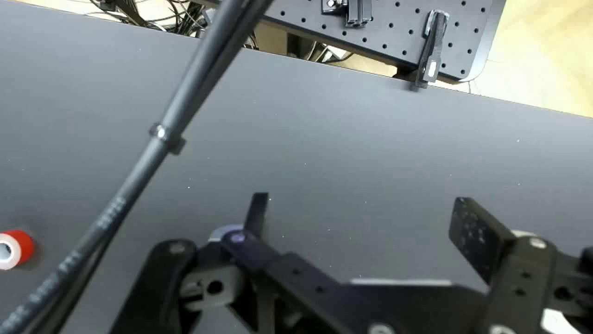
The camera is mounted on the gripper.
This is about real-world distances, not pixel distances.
Q1. Distance, point (158,111) to point (573,25)?
A1. Approximately 133.2 centimetres.

Q2. Range to point (20,187)?
A2. 49.5 centimetres, roughly.

Q3. Depth reading at point (101,174)?
A3. Estimated at 49.7 centimetres.

Q4. I need to know which is nearer the camera, point (329,205) or point (573,25).
A4. Point (329,205), I think.

